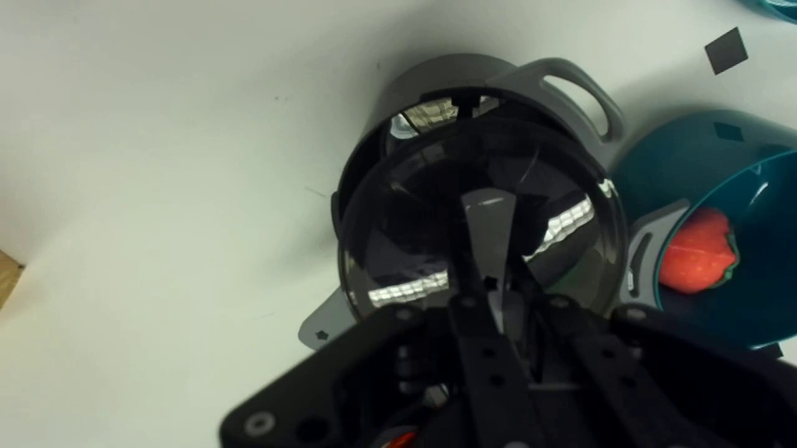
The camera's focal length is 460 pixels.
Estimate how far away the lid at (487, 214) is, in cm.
18.1
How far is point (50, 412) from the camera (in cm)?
37.9
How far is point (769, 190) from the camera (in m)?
0.279
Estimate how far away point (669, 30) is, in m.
0.245
